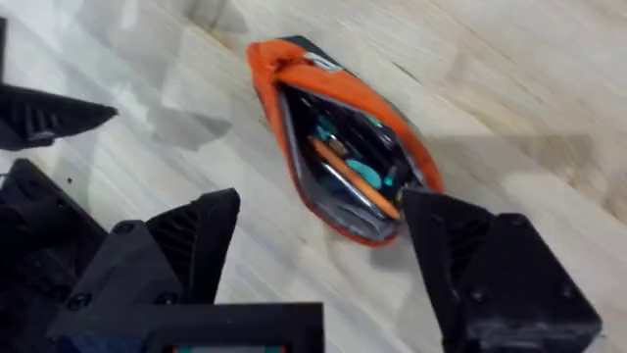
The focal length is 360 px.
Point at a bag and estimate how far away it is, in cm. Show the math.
Position in the image: (358, 157)
Edge pixels: (247, 51), (399, 206)
Size in pixels = sqrt((399 - 247)^2 + (206 - 51)^2) = 217 px
Physical size ≈ 20.2 cm
Depth = focal length * physical size / size in pixels = 360 * 20.2 / 217 = 33.5 cm
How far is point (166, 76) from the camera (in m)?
0.432
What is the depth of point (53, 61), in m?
0.473
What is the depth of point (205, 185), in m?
0.429
